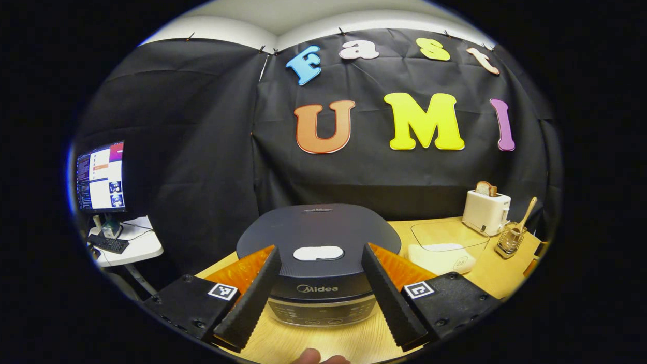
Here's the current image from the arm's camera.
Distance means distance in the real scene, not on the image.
> Please estimate how far the point at x=254, y=84 lies from the point at x=218, y=84.
0.256m
> Can you tell how far the point at x=302, y=182 is from the camera?
0.772m
> Distance of the point at x=373, y=199 from the lens?
0.676m
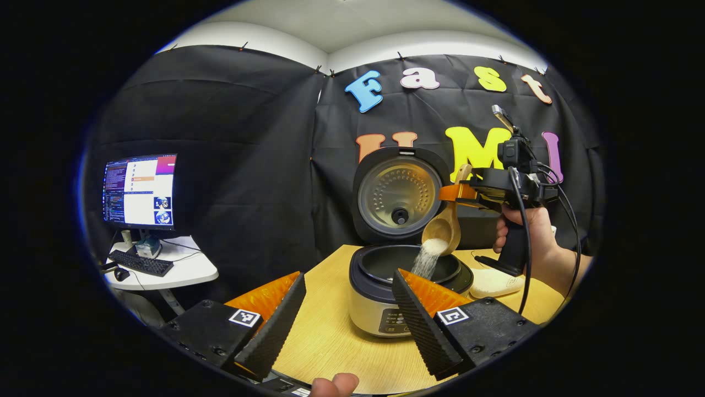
> Please estimate how far the lid located at x=399, y=196 lies from the rice cooker located at x=373, y=288.
0.237m
> Can you tell how far the point at x=472, y=246 is from the camera?
0.661m
> Distance of the point at x=313, y=113 from the lens?
0.975m
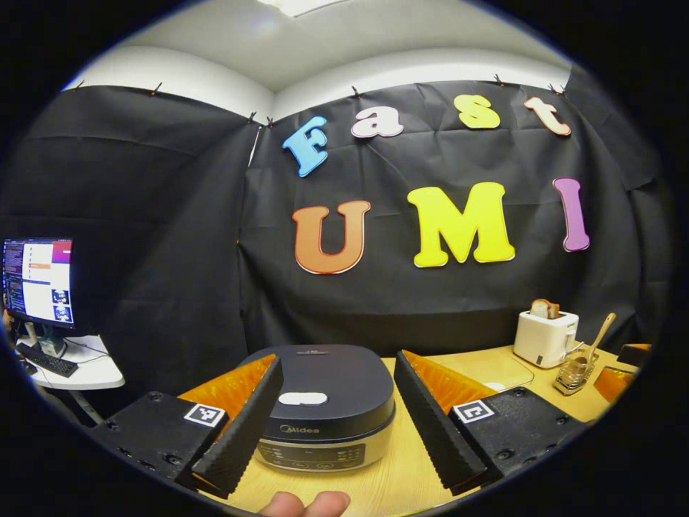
> Please estimate how far the point at x=235, y=348 lies from the point at x=420, y=156.
1.161m
> Can you tell how far the point at x=420, y=156 is from the camera?
0.718m
> Distance of the point at x=308, y=266 from the lens?
0.825m
